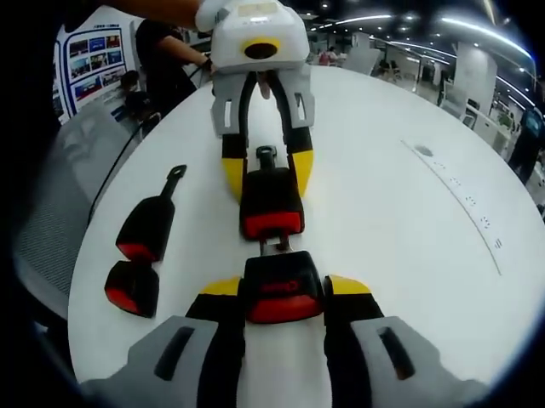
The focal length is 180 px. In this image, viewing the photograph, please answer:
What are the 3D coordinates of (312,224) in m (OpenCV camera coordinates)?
(0.032, 0.023, 0.161)

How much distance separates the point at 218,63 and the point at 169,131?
37.3cm

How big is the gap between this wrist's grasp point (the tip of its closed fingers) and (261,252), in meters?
0.028

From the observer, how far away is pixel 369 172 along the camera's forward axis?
0.206 m

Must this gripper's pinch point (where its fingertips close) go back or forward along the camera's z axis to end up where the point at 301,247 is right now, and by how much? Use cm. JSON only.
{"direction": "forward", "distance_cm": 2.0}

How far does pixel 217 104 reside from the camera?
140mm

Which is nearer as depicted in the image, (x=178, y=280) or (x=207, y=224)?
(x=178, y=280)

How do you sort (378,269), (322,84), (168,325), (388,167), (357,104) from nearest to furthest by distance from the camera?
(168,325) → (378,269) → (388,167) → (357,104) → (322,84)

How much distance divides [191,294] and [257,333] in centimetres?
6.2

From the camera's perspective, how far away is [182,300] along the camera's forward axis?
11.5cm

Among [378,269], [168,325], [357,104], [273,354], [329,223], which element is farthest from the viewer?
[357,104]

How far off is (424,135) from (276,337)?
45.6 cm

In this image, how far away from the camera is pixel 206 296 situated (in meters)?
0.076

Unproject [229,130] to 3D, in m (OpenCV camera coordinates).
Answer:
(-0.043, -0.062, 0.150)

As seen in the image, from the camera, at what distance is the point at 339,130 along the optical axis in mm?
292

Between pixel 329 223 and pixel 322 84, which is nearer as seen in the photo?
pixel 329 223

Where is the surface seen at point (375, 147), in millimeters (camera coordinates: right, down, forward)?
(156, -83, 248)

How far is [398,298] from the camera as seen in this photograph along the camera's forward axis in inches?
3.99

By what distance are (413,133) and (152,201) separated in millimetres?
477

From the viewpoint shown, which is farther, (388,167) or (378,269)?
(388,167)

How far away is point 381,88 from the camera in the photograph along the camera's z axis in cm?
64.4

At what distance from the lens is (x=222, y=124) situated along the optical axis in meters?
0.147

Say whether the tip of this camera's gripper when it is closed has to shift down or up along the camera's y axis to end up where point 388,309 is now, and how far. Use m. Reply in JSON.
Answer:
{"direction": "down", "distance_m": 0.022}

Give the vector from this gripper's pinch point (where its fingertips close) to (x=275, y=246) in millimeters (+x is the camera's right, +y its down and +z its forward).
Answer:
(-6, -25, 13)

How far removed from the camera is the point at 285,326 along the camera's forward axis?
0.101 metres

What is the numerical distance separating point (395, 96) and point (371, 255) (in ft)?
2.522

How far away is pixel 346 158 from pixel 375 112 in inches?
10.55
